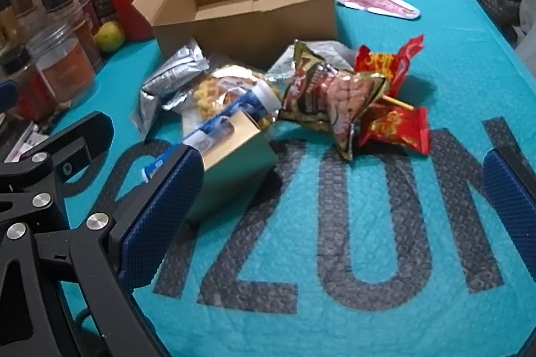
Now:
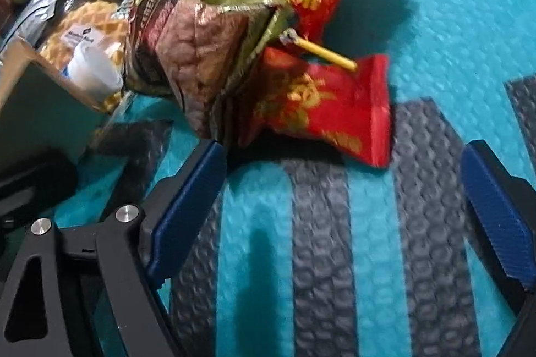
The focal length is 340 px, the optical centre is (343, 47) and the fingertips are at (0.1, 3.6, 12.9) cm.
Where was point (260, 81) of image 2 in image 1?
[370, 113]
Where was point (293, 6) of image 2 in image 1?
[388, 80]
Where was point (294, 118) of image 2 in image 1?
[389, 129]
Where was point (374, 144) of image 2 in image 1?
[422, 144]
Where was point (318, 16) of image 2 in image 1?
[393, 87]
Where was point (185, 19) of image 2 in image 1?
[344, 80]
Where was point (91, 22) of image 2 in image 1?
[239, 78]
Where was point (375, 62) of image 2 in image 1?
[420, 110]
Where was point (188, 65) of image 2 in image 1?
[344, 100]
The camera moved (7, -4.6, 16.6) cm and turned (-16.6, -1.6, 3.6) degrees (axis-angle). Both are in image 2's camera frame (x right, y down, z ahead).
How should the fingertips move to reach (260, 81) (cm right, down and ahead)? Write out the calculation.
In image 1: (370, 113)
Lens distortion: small
Corrected for the turn = (370, 113) rotated by (16.6, 1.6, -3.6) degrees = (380, 12)
Shift in x = 380 - 260 = 120 px
Pixels from centre = 380 - 343 = 37 px
Depth = (focal length * move right - pixels from centre * move ahead) / shift = (340 * 7 - 37 * 16.6) / 120 = (2380 - 614.2) / 120 = 1765.8 / 120 = 14.7 cm
Right of the camera = (x - centre x) * depth / focal length = (260 - 343) * 14.7 / 340 = -3.6 cm
Down from the camera = (y - centre y) * depth / focal length = (81 - 47) * 14.7 / 340 = 1.5 cm
From the fingertips = (right, down, depth) - fingertips = (-3.6, 1.5, 14.7) - (0.1, 3.6, 12.9) = (-3.7, -2.1, 1.8) cm
Between the fingers? no
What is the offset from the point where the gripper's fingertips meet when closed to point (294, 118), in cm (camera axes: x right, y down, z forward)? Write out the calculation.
In image 1: (389, 129)
Lens distortion: small
Corrected for the turn = (389, 129) rotated by (16.6, 1.6, -3.6) degrees = (399, 26)
Shift in x = 399 - 294 = 105 px
Pixels from centre = 399 - 343 = 56 px
Depth = (focal length * move right - pixels from centre * move ahead) / shift = (340 * 7 - 56 * 16.6) / 105 = (2380 - 929.6) / 105 = 1450.4 / 105 = 13.8 cm
Right of the camera = (x - centre x) * depth / focal length = (294 - 343) * 13.8 / 340 = -2.0 cm
Down from the camera = (y - centre y) * depth / focal length = (118 - 47) * 13.8 / 340 = 2.9 cm
From the fingertips = (right, down, depth) - fingertips = (-2.0, 2.9, 13.8) - (0.1, 3.6, 12.9) = (-2.1, -0.7, 0.9) cm
Between the fingers? maybe
